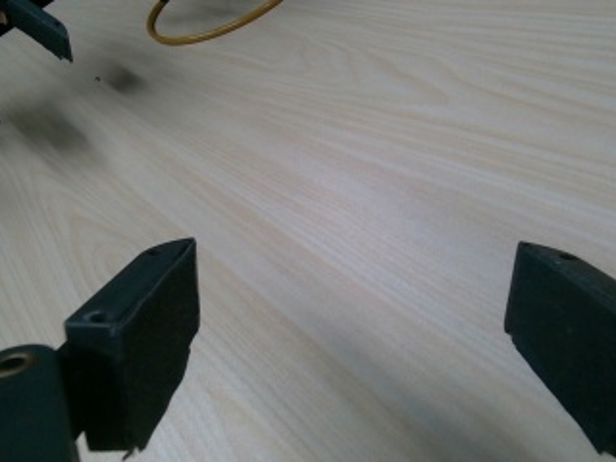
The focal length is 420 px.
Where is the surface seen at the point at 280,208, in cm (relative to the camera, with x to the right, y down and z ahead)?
(-1.3, -1.1, 20.0)

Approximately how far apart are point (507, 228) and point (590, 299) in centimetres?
9.0

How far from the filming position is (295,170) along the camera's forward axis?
0.698 feet

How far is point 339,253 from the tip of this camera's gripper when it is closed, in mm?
62

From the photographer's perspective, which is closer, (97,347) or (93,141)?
(97,347)

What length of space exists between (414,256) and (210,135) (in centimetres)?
15.3

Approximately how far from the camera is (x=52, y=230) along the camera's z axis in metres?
0.252

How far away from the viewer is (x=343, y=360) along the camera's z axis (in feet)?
0.483

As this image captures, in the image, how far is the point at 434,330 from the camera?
143 mm

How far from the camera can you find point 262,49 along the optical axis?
298mm

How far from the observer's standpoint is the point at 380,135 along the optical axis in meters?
0.207

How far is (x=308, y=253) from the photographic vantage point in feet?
0.589

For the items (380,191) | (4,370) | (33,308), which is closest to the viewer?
(4,370)

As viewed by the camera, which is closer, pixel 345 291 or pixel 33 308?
pixel 345 291

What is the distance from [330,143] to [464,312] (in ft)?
0.367

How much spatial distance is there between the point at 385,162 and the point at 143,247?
5.08 inches

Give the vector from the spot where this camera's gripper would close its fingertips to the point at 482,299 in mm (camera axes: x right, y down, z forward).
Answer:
(51, 17, 32)

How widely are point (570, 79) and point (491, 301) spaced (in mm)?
118

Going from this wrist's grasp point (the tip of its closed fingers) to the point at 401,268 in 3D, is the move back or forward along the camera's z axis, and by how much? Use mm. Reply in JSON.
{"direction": "forward", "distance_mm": 49}

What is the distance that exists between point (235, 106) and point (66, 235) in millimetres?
127

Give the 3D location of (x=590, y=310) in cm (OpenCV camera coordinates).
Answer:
(4.9, 1.4, 7.1)

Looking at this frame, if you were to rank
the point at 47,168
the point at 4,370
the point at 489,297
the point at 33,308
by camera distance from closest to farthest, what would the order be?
the point at 4,370
the point at 489,297
the point at 33,308
the point at 47,168

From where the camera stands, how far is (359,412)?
13.6 cm

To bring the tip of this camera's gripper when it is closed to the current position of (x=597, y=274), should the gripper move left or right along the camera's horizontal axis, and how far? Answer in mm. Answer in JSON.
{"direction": "right", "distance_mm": 44}

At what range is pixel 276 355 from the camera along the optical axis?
0.514 ft

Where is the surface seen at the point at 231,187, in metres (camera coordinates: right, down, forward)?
(-0.040, -0.023, 0.221)

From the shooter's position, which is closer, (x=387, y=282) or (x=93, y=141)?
(x=387, y=282)
